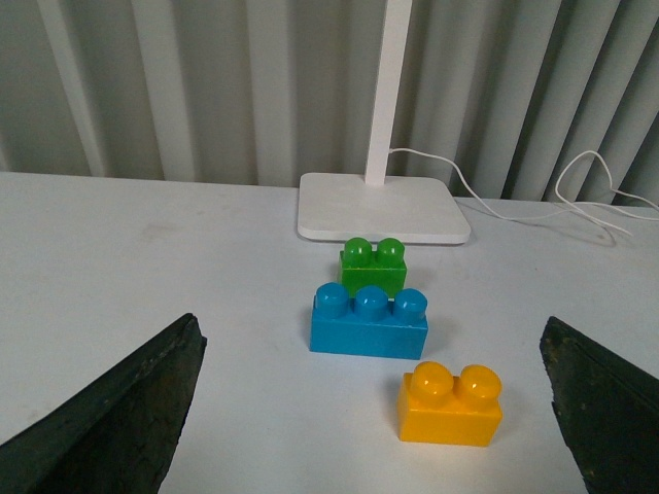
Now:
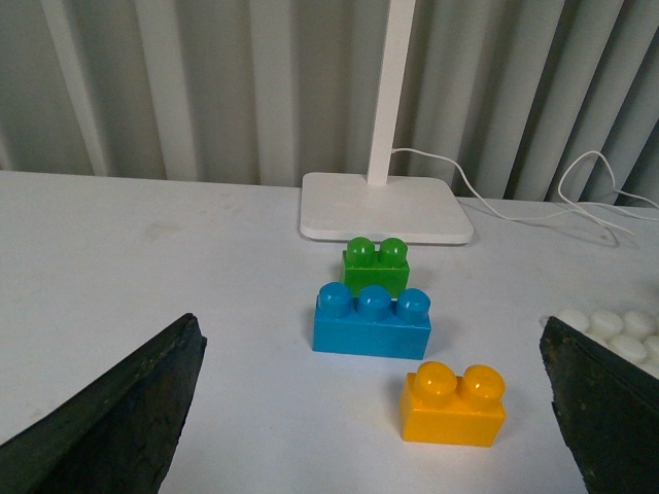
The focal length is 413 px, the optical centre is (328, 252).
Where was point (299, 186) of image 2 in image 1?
[296, 187]
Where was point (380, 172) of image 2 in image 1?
[377, 172]
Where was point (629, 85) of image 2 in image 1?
[626, 85]
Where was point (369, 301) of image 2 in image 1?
[366, 301]
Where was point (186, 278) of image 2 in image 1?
[184, 279]
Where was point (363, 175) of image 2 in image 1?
[361, 175]
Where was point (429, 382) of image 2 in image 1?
[426, 382]
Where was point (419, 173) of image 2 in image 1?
[416, 173]
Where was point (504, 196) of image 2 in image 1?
[501, 195]
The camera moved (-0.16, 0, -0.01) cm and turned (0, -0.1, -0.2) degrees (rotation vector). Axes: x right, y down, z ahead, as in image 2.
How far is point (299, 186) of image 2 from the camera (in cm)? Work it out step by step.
Same point in image 1: (296, 187)
Lens distortion: small
Without the rotation = (296, 187) rotated by (0, 0.1, 0.2) degrees = (297, 187)
Shift in x = 297 − 299 = -2 px, too small to triangulate
Depth by eye ≈ 68.0 cm
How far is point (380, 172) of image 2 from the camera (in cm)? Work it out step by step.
Same point in image 1: (377, 172)
Lens distortion: small
Without the rotation = (377, 172) rotated by (0, 0.1, 0.2) degrees = (378, 172)
Shift in x = 378 − 380 = -2 px, too small to triangulate
Depth by eye ≈ 60.0 cm
